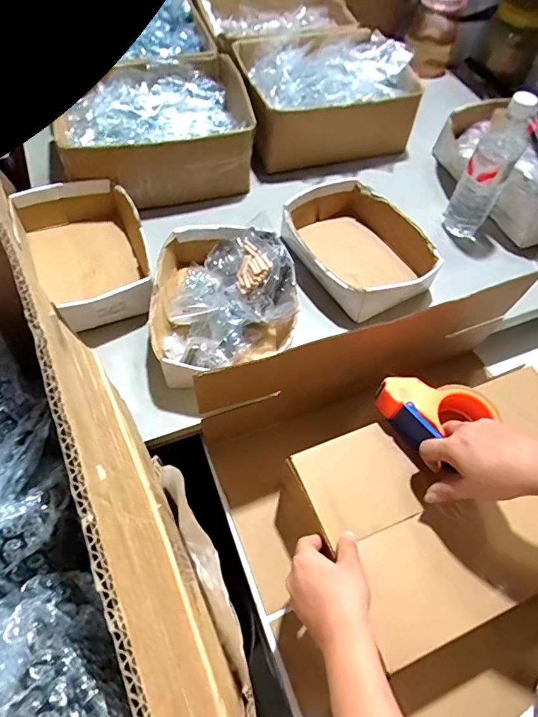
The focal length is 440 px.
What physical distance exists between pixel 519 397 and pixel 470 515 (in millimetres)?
196

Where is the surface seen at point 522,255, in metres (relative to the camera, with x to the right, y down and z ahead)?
(0.439, -0.178, 0.753)

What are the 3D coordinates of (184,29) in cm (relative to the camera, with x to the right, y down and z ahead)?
(-19.2, -74.3, 99.0)

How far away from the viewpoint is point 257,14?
113.3 cm

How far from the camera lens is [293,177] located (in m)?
0.896

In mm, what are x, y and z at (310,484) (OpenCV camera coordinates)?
(49, 148, 514)

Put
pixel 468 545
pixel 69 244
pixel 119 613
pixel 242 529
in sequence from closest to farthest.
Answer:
pixel 119 613 < pixel 468 545 < pixel 242 529 < pixel 69 244

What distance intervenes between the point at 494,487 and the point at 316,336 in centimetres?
34.7

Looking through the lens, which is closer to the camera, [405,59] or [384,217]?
[384,217]

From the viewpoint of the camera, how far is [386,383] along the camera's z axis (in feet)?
1.766

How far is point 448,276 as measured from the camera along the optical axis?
2.753 ft

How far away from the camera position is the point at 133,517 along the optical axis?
306 millimetres

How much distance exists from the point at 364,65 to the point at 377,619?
40.47 inches

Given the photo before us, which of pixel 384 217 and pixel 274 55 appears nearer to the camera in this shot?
pixel 384 217

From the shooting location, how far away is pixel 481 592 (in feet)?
1.501

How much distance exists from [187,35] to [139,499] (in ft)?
3.477

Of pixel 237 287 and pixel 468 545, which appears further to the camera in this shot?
pixel 237 287

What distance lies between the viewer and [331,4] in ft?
3.806

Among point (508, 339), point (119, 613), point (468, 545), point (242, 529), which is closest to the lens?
point (119, 613)

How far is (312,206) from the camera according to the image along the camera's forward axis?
0.772 meters

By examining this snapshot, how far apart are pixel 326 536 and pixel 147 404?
0.280 meters

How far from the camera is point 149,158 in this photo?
73.3 cm

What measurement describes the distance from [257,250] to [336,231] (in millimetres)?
226
